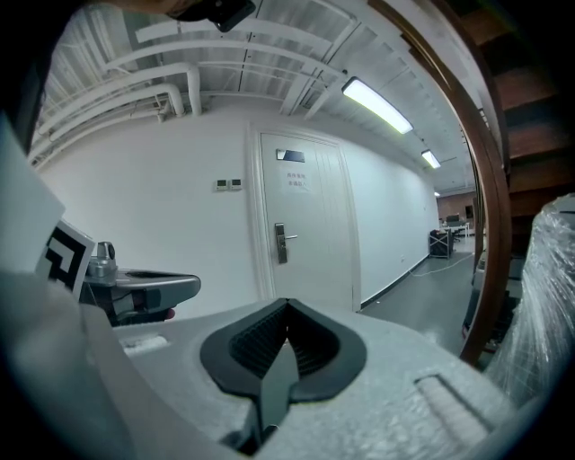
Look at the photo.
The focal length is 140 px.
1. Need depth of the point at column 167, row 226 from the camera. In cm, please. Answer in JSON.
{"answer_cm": 77.0}
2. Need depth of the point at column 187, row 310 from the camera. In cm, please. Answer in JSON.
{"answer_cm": 78.1}
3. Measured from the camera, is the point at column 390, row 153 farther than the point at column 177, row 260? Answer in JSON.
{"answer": true}
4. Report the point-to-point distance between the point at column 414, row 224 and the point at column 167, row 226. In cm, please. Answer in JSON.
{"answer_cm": 346.8}
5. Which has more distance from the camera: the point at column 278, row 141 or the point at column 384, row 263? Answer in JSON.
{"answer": "point at column 384, row 263"}
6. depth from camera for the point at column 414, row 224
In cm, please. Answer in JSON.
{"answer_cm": 204.4}
